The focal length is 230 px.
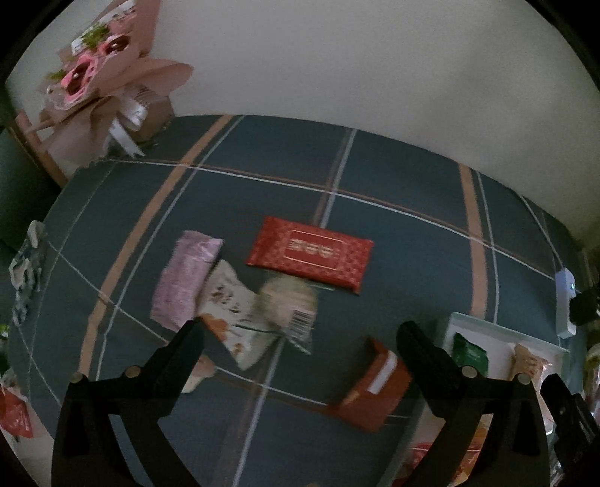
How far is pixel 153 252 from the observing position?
245 millimetres

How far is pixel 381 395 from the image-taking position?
157 millimetres

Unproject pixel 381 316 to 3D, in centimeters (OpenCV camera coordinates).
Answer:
(8.1, 5.8, 20.9)

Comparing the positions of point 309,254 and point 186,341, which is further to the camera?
point 309,254

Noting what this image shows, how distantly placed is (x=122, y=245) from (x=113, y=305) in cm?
8.6

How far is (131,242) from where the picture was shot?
0.827 ft

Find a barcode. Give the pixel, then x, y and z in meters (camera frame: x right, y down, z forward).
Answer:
[297,314], at (-0.001, 0.047, 0.183)

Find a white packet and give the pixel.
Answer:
(231, 318)

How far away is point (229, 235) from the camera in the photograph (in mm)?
251

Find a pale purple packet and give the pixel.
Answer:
(186, 279)

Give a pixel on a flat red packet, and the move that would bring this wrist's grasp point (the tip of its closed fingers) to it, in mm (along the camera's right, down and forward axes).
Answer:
[310, 253], offset (13, -38, 98)

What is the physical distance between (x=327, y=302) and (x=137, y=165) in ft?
1.315

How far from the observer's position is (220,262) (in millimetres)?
222

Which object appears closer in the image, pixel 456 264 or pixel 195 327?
pixel 195 327

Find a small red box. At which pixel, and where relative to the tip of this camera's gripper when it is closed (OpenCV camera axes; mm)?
(375, 393), offset (64, 78, 27)

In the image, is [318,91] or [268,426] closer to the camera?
[268,426]

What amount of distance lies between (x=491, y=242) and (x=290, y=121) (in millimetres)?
374

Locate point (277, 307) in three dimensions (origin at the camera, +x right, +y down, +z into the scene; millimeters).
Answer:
(-17, 41, 184)

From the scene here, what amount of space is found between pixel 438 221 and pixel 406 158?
0.118m

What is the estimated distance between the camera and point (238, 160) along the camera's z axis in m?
0.305

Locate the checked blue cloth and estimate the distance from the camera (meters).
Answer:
(394, 180), 0.283 meters

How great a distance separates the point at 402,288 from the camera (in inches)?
8.64

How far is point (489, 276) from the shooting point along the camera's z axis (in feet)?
0.717
